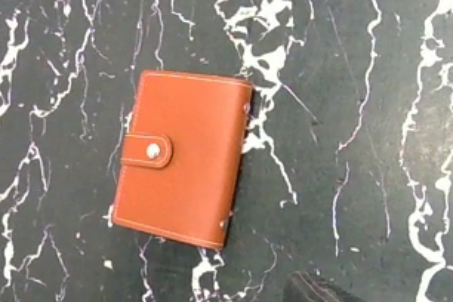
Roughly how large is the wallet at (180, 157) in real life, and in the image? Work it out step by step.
Physical size ~ 10.4 cm
Edges: (166, 237), (195, 74)
Apparent size = sqrt((195 - 166)**2 + (237 - 74)**2) = 166 px
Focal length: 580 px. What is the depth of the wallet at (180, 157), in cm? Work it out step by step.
Depth = focal length * physical size / apparent size = 580 * 10.4 / 166 = 36.3 cm
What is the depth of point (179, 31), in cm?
39.2
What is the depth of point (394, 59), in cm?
32.0
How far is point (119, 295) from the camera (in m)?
0.41
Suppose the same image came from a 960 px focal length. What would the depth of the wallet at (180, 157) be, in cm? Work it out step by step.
Depth = focal length * physical size / apparent size = 960 * 10.4 / 166 = 60.1 cm
